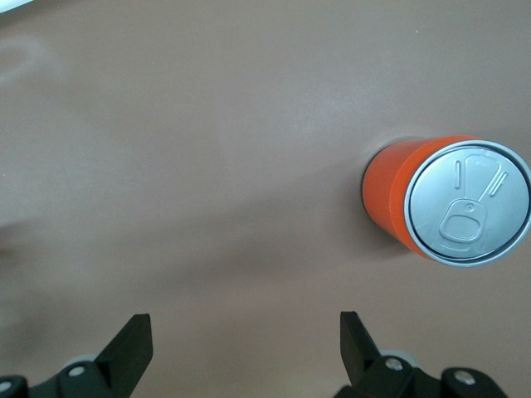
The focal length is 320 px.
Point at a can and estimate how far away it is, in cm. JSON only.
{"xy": [450, 196], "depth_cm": 41.1}
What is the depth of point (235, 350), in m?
0.691
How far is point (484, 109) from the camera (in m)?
0.583
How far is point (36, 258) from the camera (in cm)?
68.5
